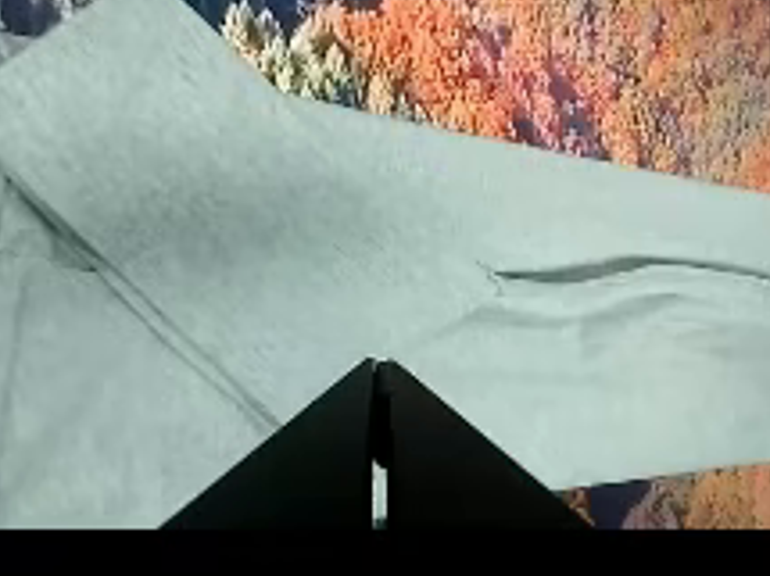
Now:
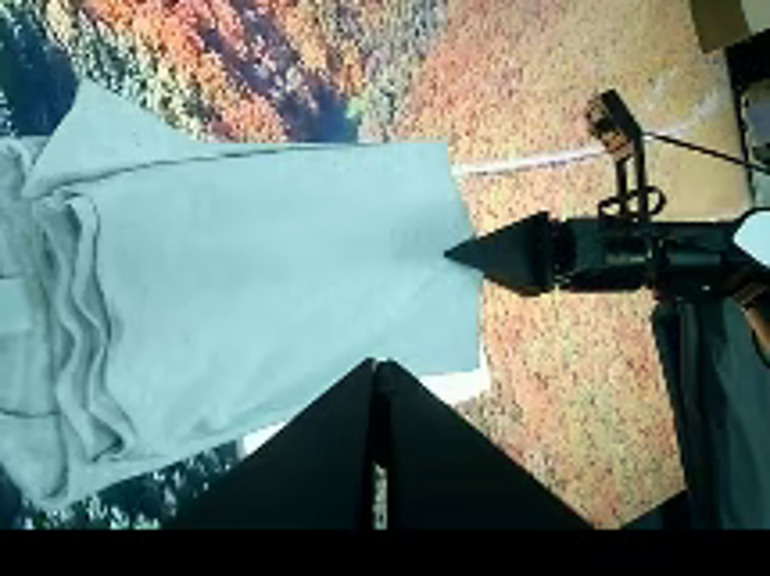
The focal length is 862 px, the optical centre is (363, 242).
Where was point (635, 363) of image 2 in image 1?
out of view
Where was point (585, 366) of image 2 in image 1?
out of view
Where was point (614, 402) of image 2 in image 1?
out of view
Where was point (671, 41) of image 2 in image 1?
out of view
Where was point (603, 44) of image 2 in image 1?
out of view
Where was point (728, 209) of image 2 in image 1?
out of view
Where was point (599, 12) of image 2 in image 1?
out of view
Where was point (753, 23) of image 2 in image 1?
out of view
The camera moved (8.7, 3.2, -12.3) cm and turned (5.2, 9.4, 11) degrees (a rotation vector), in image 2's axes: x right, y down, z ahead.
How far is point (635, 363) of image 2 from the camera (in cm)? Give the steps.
Same point in image 1: out of view, so can't triangulate
Estimated depth ~ 87.7 cm
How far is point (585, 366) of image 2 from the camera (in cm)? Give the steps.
Same point in image 1: out of view, so can't triangulate
Estimated depth ~ 81.9 cm
